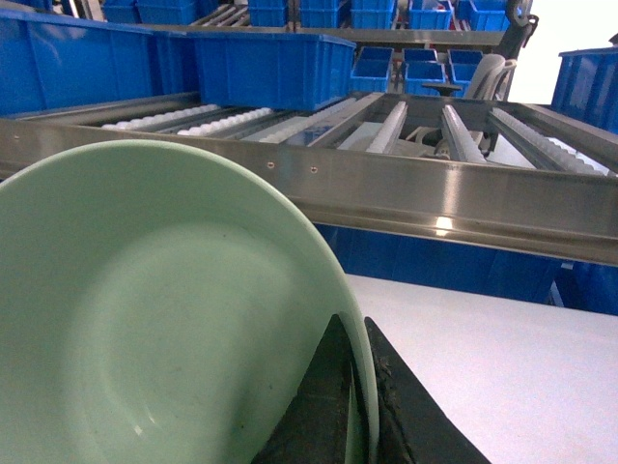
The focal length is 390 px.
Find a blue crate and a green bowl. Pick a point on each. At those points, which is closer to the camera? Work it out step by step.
Blue crate: at (284, 72), depth: about 94.8 cm
Green bowl: at (172, 294), depth: about 12.6 cm
Comparison: 12.6 < 94.8
Closer: green bowl
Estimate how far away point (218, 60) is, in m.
0.972
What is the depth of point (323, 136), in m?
0.572
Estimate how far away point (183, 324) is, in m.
0.126
